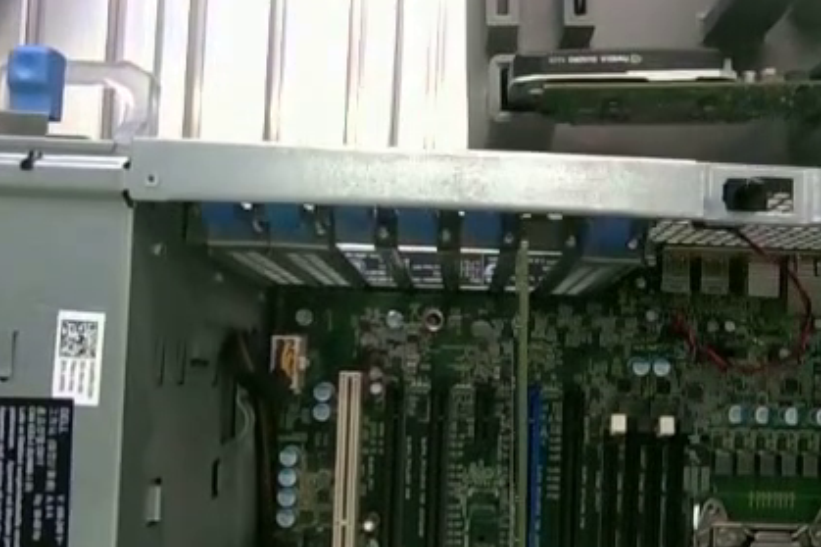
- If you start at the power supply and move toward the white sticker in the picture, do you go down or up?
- up
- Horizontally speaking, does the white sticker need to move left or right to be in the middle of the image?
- right
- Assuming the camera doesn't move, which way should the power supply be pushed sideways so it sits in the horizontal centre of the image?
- right
